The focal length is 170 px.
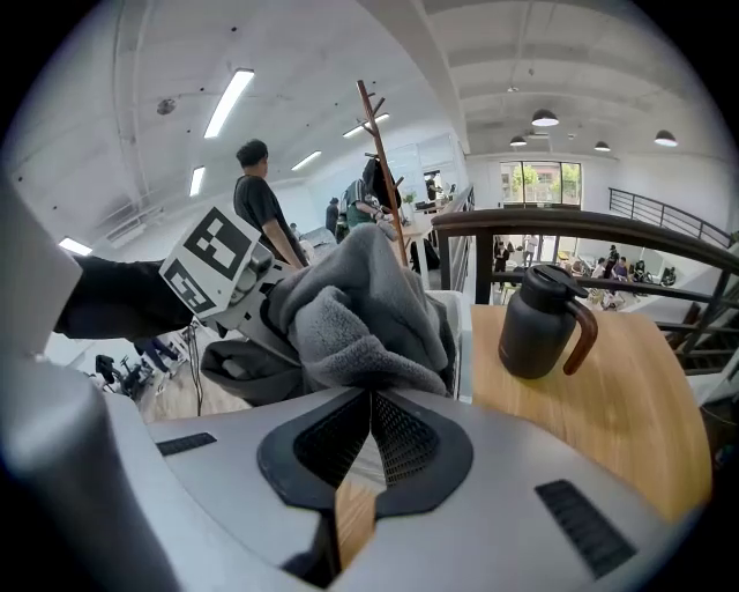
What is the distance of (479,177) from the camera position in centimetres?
498.3

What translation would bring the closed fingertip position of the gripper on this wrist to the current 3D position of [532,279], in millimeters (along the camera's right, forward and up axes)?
(265, 113, 82)

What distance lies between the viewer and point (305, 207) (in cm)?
515.3

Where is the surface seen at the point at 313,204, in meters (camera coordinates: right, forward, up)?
(-1.971, 5.291, 3.133)

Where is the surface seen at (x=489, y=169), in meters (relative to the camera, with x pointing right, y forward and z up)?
(4.168, 4.663, 4.547)

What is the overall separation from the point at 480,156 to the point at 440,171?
1998 millimetres

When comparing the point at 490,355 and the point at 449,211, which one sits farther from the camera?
the point at 449,211

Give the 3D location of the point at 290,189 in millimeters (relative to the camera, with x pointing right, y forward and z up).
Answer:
(-2517, 4574, 3333)

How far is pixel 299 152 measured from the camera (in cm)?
408.2

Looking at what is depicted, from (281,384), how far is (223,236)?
0.575 feet

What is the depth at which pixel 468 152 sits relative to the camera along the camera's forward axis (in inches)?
172.67

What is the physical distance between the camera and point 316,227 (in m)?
5.709

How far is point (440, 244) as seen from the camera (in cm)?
58.8

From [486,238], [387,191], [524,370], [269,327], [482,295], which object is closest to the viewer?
[269,327]

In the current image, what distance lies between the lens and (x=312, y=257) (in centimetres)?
375.4

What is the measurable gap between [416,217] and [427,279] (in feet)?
3.111

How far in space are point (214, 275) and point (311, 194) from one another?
6.329 metres

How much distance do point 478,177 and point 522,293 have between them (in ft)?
24.197

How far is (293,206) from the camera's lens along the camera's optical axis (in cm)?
484.8

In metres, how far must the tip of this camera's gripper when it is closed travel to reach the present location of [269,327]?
0.137

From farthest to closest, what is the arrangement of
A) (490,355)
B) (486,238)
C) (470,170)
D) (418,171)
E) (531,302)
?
(470,170) → (418,171) → (486,238) → (490,355) → (531,302)

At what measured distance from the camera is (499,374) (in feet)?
1.022

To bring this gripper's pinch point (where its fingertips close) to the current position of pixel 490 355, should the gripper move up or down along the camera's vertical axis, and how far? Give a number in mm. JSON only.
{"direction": "down", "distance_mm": 86}

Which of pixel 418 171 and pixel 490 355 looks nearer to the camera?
pixel 490 355

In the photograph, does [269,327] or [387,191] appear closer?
[269,327]

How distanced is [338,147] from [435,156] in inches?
112.05

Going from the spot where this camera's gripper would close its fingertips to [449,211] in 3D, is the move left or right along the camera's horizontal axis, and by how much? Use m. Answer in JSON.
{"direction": "right", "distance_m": 0.342}
